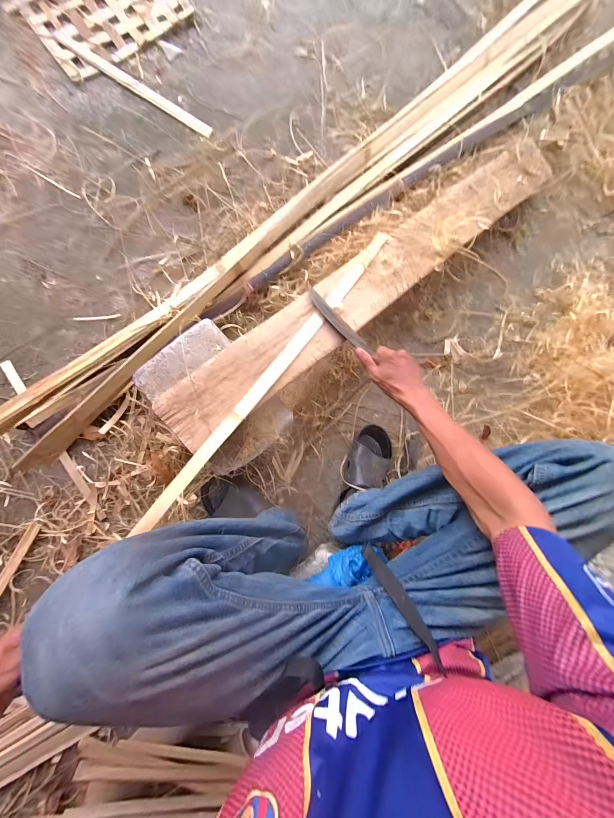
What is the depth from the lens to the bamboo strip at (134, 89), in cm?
67.7
